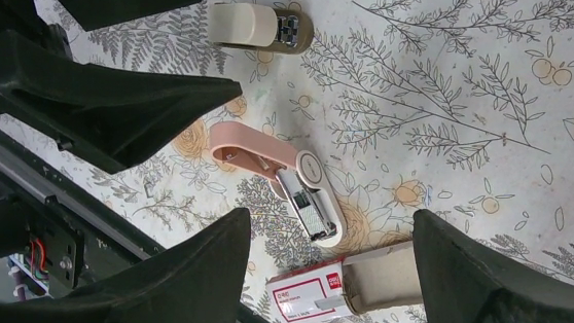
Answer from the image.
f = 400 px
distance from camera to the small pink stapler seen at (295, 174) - 10.0 inches
